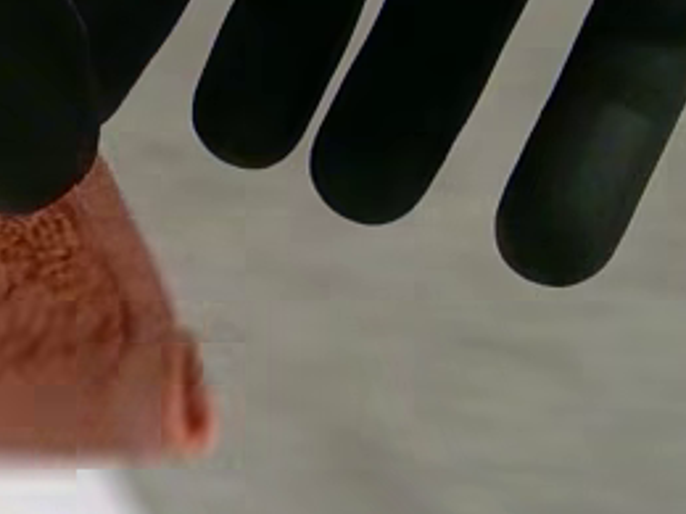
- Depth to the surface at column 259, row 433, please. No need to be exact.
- approximately 68 centimetres
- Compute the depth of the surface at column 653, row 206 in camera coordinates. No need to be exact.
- approximately 60 centimetres
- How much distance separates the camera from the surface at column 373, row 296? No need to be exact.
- approximately 65 centimetres
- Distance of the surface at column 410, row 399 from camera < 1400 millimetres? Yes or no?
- yes
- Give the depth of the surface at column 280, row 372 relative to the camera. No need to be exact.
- approximately 67 centimetres
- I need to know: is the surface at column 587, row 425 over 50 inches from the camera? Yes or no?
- no
